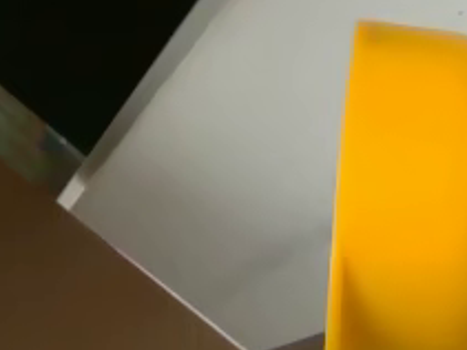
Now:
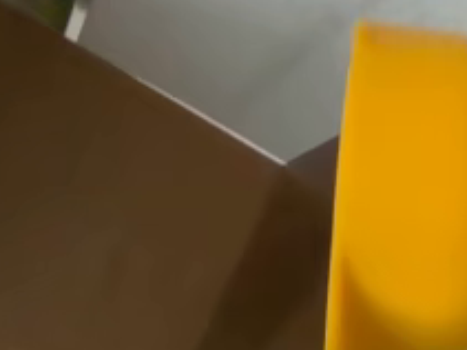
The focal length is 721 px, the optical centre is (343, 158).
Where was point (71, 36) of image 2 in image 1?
[65, 204]
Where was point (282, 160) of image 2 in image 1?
out of view
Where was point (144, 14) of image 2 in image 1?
[142, 195]
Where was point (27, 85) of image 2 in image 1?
[11, 246]
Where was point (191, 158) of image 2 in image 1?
[159, 339]
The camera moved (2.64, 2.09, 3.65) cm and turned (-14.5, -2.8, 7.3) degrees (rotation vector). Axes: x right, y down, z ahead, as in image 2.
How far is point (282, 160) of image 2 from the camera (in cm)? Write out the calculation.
Match in image 1: out of view, so can't triangulate
Depth ≈ 110.9 cm
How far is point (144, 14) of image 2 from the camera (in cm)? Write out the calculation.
Match in image 1: (142, 195)
Lens distortion: small
With the camera's turn undone = (142, 195) rotated by (14.5, 2.8, -7.3) degrees = (172, 35)
Disparity in x = 172 − 144 = 28 px
Pixels from centre = 172 − 343 = -171 px
Depth = (focal length × move right − pixels from centre × move ahead) / disparity = (721 × 2.64 − (-171) × 3.65) / 28 = (1903.44 − (-624.15)) / 28 = 2527.59 / 28 = 90.3 cm
